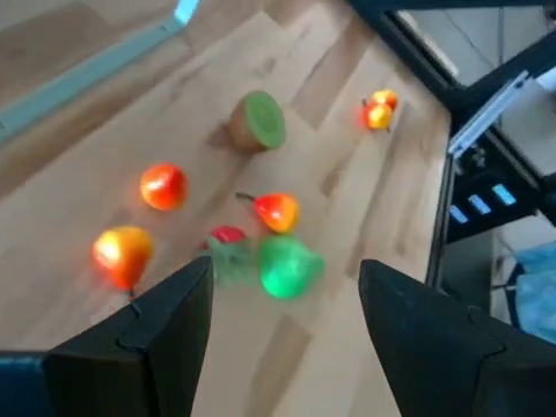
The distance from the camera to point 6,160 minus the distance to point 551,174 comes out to -500mm.
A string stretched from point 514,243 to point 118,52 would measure 2751mm.
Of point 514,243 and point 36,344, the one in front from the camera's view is point 36,344.
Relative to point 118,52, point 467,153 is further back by 381mm.
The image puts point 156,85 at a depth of 291mm.
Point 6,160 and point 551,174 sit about 814mm from each other.
